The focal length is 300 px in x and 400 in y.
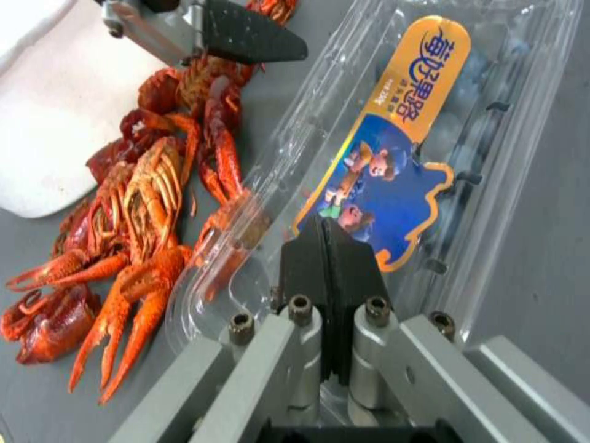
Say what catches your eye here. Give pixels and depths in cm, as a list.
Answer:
- takeout container lid [393, 154]: 14.0 cm

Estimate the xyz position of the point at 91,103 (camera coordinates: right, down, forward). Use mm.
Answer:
(-152, -67, 219)

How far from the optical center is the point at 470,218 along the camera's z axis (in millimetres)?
138

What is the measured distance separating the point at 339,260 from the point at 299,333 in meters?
0.03

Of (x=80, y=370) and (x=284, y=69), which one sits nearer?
(x=80, y=370)

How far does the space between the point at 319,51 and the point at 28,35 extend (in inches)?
7.48

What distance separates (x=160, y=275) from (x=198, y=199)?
0.06m

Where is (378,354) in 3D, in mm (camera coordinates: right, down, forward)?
(24, 28, 85)

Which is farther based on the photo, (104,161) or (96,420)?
(104,161)

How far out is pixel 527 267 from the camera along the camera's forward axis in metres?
0.12

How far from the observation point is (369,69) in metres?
0.20

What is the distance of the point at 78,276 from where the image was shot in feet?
0.59

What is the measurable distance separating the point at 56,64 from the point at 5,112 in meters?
0.04

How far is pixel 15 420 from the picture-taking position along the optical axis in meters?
0.17

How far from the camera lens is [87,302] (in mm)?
170

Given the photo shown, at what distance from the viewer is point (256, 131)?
0.721ft

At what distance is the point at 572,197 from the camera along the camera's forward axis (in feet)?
0.42

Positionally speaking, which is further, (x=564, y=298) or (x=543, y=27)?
(x=543, y=27)
